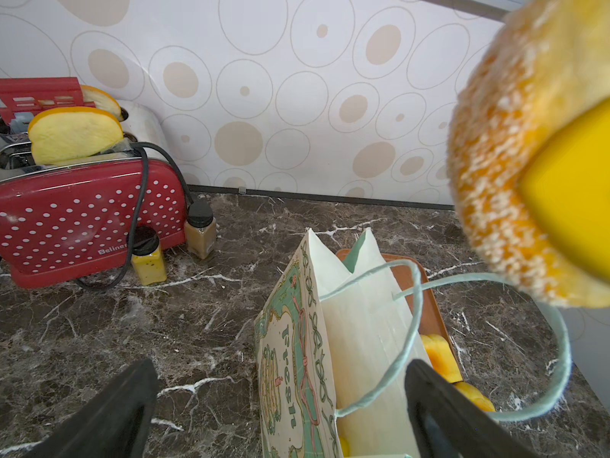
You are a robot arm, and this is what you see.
The red dotted toaster seen at 48,215 sits 15 inches from the gripper's fingertips.
